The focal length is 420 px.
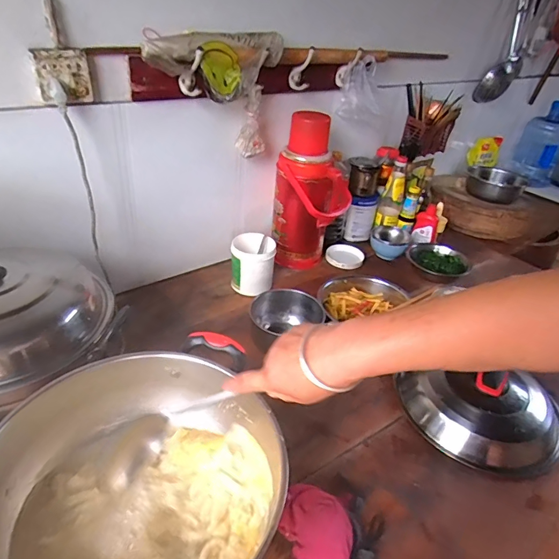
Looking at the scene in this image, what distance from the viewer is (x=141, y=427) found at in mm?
527

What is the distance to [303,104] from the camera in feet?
3.791

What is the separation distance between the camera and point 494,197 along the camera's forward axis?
153.5 centimetres

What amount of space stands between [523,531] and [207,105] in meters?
0.998

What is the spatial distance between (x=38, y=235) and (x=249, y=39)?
1.951 feet

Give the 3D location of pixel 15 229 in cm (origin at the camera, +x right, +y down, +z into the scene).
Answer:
(-50.7, -9.5, 81.4)

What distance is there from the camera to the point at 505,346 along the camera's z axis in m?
0.330

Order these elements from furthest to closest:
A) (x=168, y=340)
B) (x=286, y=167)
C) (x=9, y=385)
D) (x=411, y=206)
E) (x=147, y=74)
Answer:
(x=411, y=206), (x=286, y=167), (x=168, y=340), (x=147, y=74), (x=9, y=385)

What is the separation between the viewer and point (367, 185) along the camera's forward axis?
1.348m

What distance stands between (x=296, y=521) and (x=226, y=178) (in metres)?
0.804

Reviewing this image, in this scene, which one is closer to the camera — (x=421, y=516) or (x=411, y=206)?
(x=421, y=516)

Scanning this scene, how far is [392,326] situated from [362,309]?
700mm

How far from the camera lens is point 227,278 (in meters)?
1.182

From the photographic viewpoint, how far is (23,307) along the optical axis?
0.679m

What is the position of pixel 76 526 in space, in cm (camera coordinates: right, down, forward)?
(-23.9, 29.1, 50.0)

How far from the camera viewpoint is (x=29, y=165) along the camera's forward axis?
0.775 metres

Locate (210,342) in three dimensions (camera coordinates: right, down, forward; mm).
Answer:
(-101, 93, 623)

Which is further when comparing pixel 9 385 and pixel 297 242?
pixel 297 242

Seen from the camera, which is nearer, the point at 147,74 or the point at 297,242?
the point at 147,74

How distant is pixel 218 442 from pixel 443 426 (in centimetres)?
44.1

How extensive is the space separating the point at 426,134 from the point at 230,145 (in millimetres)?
802

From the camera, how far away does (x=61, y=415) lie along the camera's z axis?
0.566 m

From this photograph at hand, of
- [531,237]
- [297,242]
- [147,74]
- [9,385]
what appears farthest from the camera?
[531,237]
